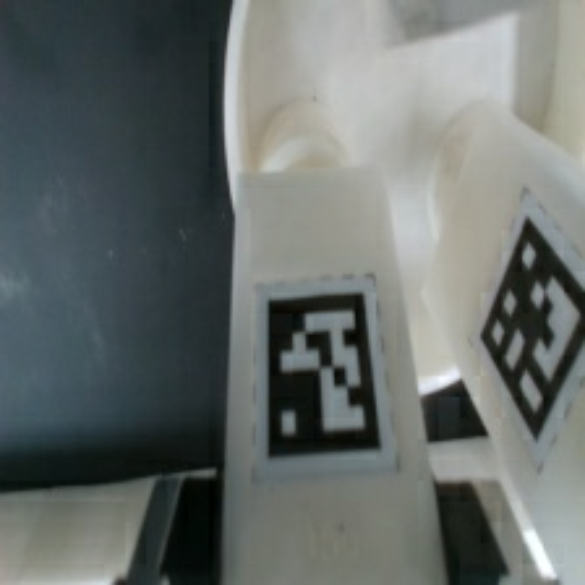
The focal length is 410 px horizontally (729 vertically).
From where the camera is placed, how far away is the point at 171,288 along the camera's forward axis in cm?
16.0

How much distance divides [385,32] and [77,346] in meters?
0.135

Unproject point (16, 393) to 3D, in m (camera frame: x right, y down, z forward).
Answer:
(-0.117, 0.025, 0.173)

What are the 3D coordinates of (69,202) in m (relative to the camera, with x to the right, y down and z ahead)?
(-0.081, -0.017, 0.148)

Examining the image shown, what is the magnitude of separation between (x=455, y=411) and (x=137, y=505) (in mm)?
141

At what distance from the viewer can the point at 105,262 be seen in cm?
15.6

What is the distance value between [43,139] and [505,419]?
0.150 m

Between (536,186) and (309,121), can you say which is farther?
(309,121)

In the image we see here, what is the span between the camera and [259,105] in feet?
0.415

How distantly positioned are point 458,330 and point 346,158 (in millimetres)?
46

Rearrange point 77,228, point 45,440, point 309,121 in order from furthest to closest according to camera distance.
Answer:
1. point 45,440
2. point 77,228
3. point 309,121

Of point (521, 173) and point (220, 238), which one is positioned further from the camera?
point (220, 238)

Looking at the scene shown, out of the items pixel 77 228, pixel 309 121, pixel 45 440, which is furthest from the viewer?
pixel 45 440

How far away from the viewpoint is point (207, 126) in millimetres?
141

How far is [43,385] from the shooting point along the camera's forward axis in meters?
0.172

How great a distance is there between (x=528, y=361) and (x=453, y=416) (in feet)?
0.303

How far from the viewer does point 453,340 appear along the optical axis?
0.382 ft

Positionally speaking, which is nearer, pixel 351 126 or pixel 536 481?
pixel 536 481

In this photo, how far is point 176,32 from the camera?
0.132 m

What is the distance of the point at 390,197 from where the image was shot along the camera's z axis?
0.459ft

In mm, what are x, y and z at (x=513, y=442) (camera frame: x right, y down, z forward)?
(50, 20, 97)

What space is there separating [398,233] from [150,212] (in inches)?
3.50

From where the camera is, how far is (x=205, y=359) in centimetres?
17.0
